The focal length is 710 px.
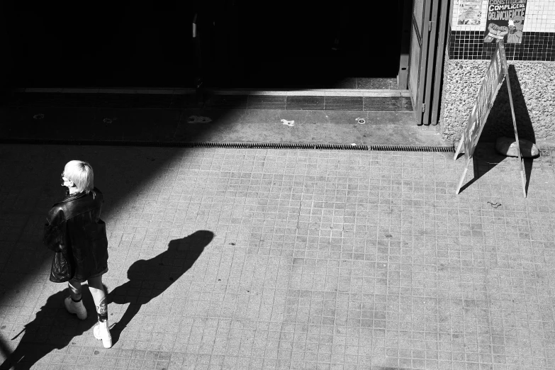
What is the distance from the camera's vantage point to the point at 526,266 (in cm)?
650

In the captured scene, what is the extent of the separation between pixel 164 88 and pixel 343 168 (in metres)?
3.08

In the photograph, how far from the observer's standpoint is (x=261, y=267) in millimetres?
6613

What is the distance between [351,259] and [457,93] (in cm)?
254

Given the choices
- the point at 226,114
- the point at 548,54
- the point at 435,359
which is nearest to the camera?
the point at 435,359

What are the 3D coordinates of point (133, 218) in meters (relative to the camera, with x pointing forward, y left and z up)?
(7.25, 1.46, -0.34)

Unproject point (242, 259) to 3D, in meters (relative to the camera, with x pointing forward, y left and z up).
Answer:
(6.70, 0.33, -0.70)

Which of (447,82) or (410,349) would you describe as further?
(447,82)

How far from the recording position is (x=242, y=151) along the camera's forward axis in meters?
8.23

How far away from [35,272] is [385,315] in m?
3.24

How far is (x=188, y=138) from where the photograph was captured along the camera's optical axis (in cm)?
854

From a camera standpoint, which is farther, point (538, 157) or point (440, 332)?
point (538, 157)

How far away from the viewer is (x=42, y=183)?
780cm

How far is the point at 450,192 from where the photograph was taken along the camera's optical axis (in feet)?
24.4

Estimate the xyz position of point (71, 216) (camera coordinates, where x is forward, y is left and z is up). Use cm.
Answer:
(534, 154, -24)

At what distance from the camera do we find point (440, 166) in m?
7.84

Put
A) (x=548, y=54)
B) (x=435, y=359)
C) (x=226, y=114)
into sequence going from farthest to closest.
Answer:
1. (x=226, y=114)
2. (x=548, y=54)
3. (x=435, y=359)

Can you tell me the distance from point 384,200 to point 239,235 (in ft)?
5.09

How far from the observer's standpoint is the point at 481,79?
25.8ft

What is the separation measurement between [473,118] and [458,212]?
45.0 inches

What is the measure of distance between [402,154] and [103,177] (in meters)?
3.36

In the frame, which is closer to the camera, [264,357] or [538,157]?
[264,357]

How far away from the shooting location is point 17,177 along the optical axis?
311 inches
